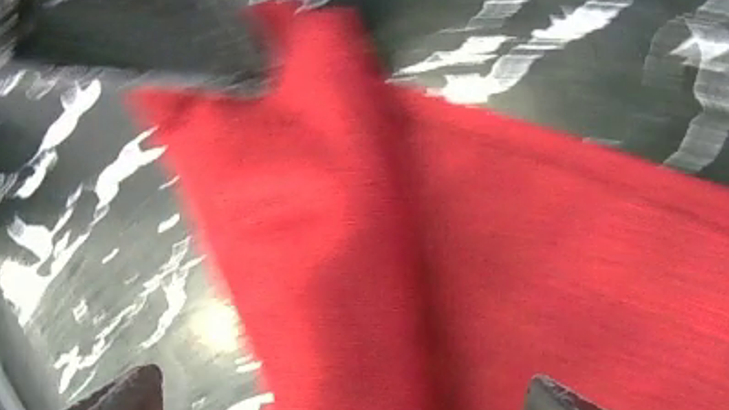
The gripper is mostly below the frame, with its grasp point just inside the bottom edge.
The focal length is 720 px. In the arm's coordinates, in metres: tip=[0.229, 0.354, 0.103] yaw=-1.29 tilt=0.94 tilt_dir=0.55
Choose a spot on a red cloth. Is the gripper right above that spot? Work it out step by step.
Red cloth: at (420, 253)
Where the gripper would land: (413, 368)
Offset right in the picture ≈ -0.001 m
Offset up in the picture ≈ 0.035 m
Picture right, in the arm's axes = (cos(yaw), sin(yaw)) = (cos(-1.29), sin(-1.29)) = (0.277, -0.961)
Picture up, in the arm's axes = (-sin(yaw), cos(yaw)) = (0.961, 0.277)
Move = offset right × picture right + offset up × picture up = -0.001 × (0.277, -0.961) + 0.035 × (0.961, 0.277) = (0.033, 0.011) m
Target = tip + move = (0.229, 0.354) + (0.033, 0.011) = (0.262, 0.365) m
Length of the move = √(0.033² + 0.011²) = 0.035 m
Lined up (within 0.02 m)? 0.035 ≥ 0.02, so no
